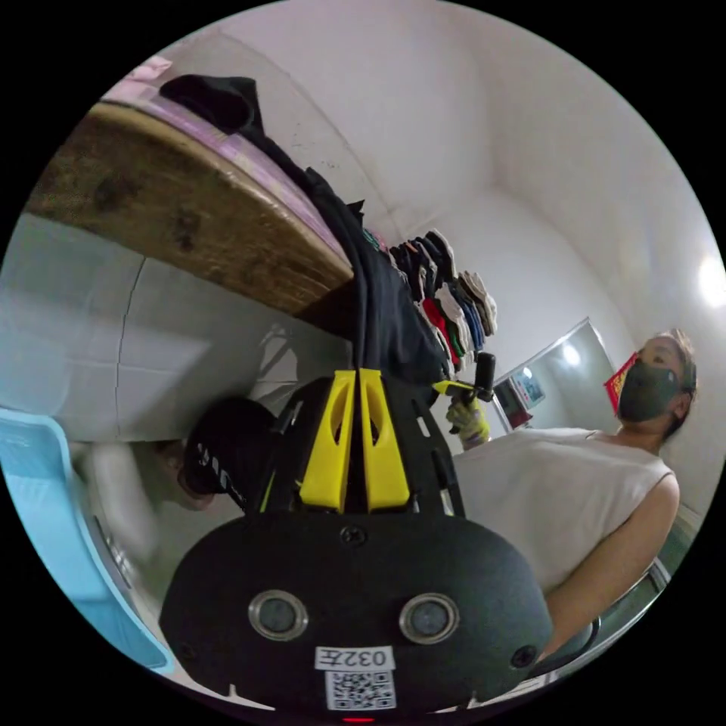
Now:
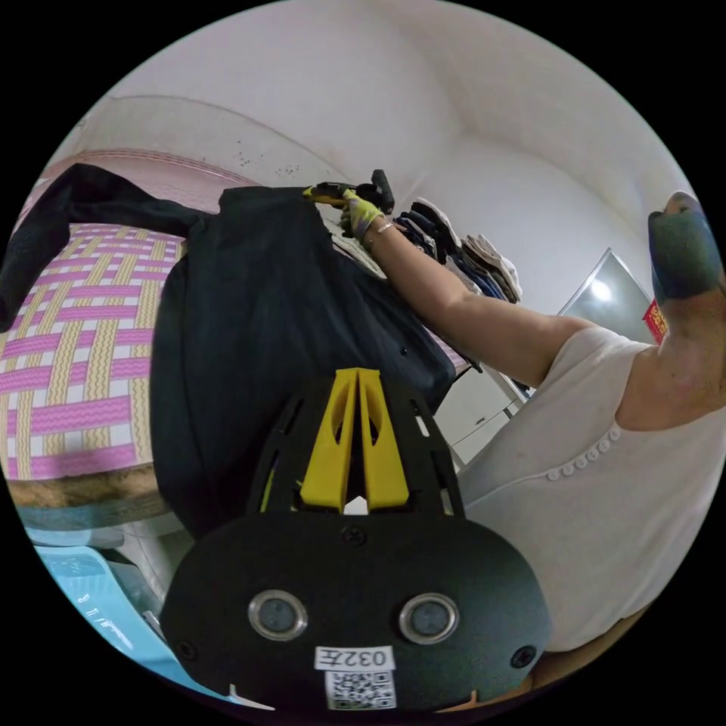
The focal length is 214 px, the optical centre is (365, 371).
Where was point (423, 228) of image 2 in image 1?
[430, 254]
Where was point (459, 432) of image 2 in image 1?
hidden
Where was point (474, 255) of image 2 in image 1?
[466, 287]
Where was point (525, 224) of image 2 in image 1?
[517, 276]
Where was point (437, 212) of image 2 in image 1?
[446, 244]
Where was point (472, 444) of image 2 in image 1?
hidden
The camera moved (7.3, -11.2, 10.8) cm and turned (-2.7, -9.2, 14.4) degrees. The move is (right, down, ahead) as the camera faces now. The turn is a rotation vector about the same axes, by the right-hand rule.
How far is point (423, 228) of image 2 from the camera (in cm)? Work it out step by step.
Same point in image 1: (430, 254)
Lens distortion: too large to triangulate
Depth by eye ≈ 82.3 cm
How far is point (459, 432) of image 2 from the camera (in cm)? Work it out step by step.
Same point in image 1: hidden, so can't triangulate
Depth by eye ≈ 157.0 cm
